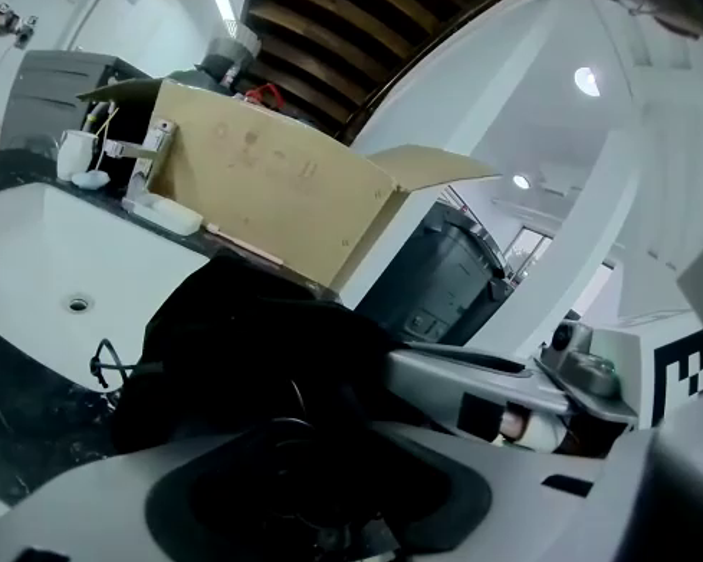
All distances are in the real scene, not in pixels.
The direct distance between the spot at pixel <466, 383> and the spot at pixel <240, 130> works out to 19 in.
The straight-line distance between the cardboard sheet located at <275, 184> and the spot at pixel <309, 245> is 6 in.
Of the spot at pixel <495, 331> and the cardboard sheet located at <275, 184>, the lower depth value goes to the cardboard sheet located at <275, 184>.
A straight line from the spot at pixel <352, 212> to the spot at pixel <138, 252> would be 15 in long.
Comparing how far the spot at pixel <240, 130> and the spot at pixel <138, 252> are from the camera, the farther is the spot at pixel <240, 130>.
